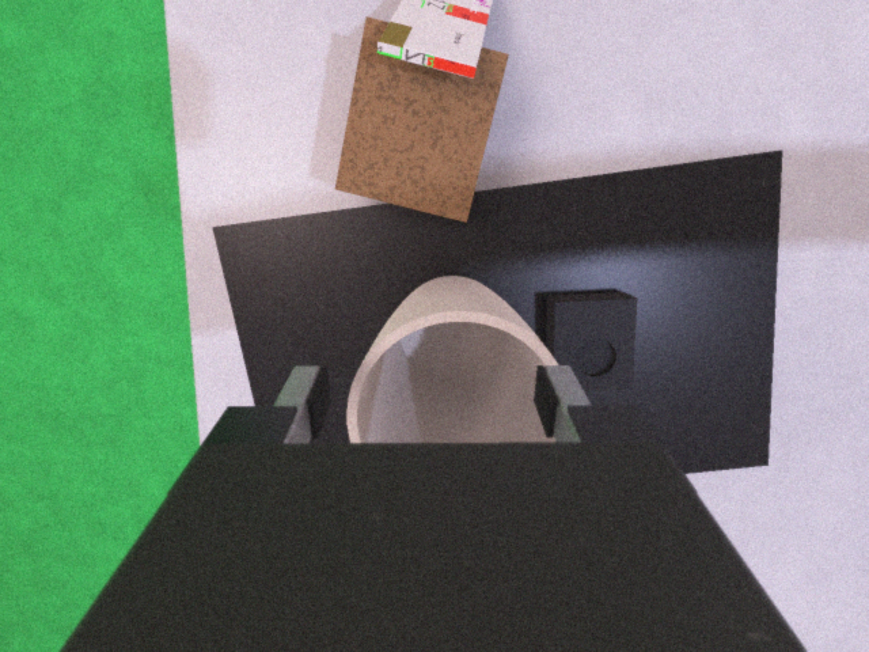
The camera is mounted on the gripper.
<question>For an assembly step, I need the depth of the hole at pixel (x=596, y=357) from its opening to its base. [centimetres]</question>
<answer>About 0.5 cm</answer>
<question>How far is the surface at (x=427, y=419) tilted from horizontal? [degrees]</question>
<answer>About 87°</answer>
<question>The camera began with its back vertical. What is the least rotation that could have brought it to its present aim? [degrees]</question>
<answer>About 76°</answer>
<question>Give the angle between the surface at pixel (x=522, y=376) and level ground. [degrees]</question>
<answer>About 87°</answer>
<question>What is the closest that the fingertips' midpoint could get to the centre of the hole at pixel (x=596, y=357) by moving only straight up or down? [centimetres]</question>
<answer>About 10.9 cm</answer>
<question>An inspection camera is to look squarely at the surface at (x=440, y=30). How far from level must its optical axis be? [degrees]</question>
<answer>About 38°</answer>
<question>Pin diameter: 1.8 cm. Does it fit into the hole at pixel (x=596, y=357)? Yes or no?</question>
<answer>Yes</answer>
